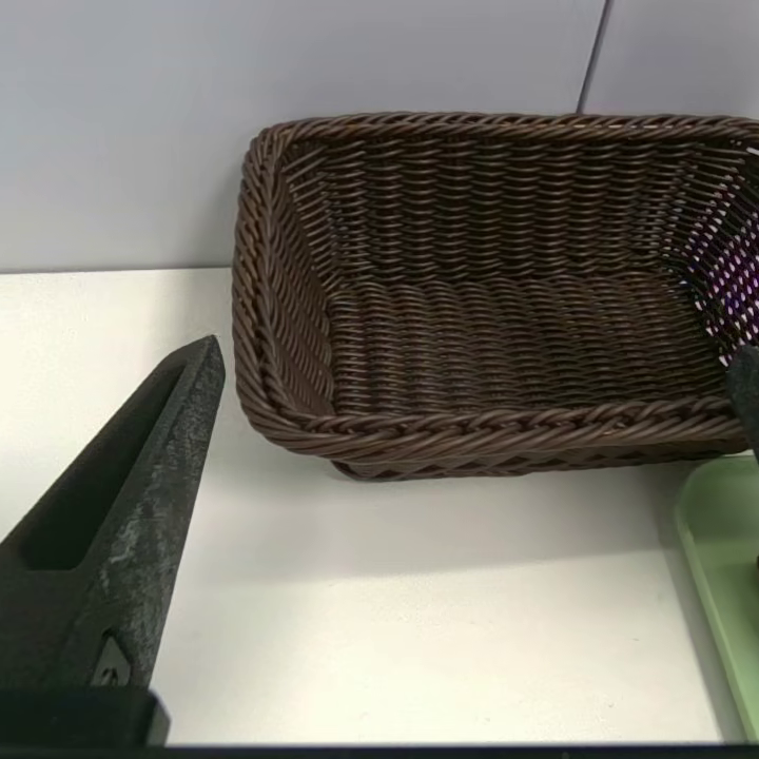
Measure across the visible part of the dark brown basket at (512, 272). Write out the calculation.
Real size ~ 18.7 cm
Opposite edges: (573, 116), (587, 467)
Apparent size = sqrt((587 - 573)**2 + (467 - 116)**2) = 351 px
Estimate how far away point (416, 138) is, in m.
0.359
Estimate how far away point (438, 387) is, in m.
0.370
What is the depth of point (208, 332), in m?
0.402
